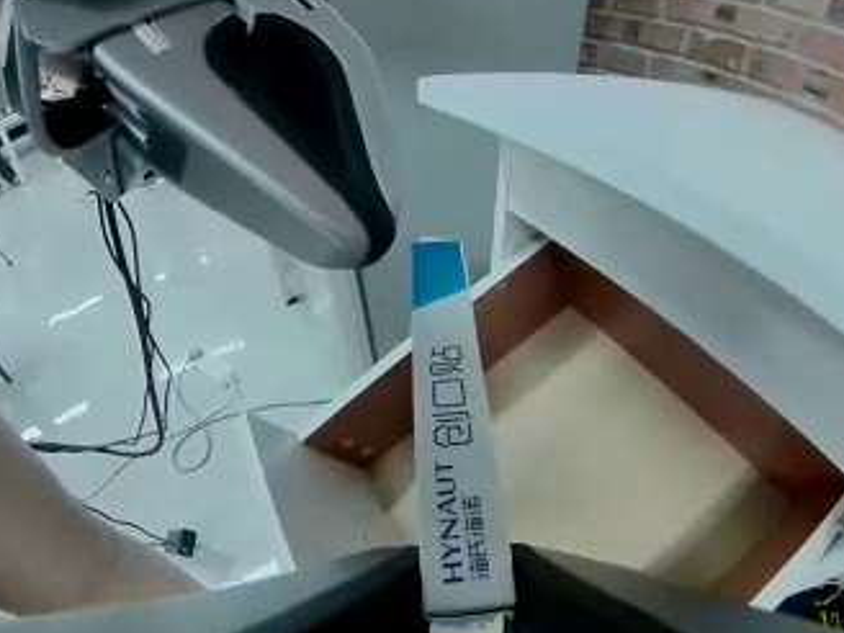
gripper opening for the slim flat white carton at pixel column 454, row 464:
2.1 cm.
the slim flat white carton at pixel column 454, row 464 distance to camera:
10.9 cm.
